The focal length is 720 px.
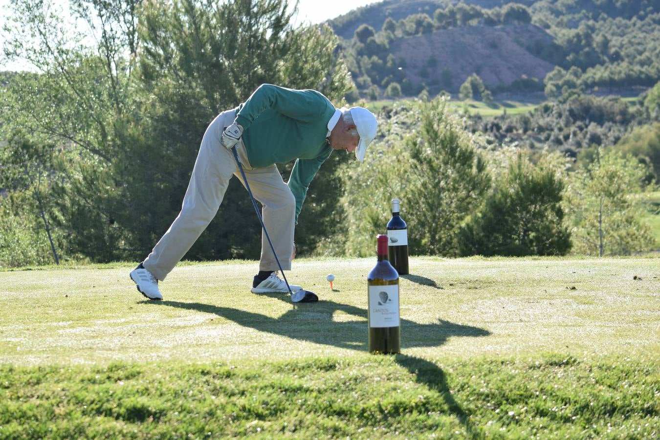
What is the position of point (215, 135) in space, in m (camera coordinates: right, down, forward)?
(-1.11, -0.82, 7.03)

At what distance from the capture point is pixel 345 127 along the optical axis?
7.02m

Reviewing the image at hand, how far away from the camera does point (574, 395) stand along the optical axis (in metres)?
3.83

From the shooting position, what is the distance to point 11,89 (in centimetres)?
4150

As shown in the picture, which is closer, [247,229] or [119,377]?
[119,377]

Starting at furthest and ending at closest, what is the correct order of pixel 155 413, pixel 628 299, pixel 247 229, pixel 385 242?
pixel 247 229 → pixel 628 299 → pixel 385 242 → pixel 155 413

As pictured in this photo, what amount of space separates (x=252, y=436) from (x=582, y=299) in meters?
4.32

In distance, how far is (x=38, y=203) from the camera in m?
33.2

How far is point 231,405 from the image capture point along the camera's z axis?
349 centimetres

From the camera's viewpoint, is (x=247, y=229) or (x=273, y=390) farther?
(x=247, y=229)

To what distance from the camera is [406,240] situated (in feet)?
28.4

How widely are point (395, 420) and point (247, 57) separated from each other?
28.4 metres

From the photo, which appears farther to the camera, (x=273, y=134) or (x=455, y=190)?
(x=455, y=190)

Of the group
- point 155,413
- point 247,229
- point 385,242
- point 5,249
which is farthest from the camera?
point 5,249

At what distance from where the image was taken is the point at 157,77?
103ft

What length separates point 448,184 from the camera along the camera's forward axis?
108 ft

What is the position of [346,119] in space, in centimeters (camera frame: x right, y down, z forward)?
(16, -97, 700)

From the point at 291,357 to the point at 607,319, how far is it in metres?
2.83

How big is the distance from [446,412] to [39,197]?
32.4 m

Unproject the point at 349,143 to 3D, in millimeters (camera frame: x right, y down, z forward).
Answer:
(194, -746, 7102)

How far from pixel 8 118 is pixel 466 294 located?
132 ft

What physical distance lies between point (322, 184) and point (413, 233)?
16.6ft

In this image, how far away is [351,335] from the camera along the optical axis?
507cm
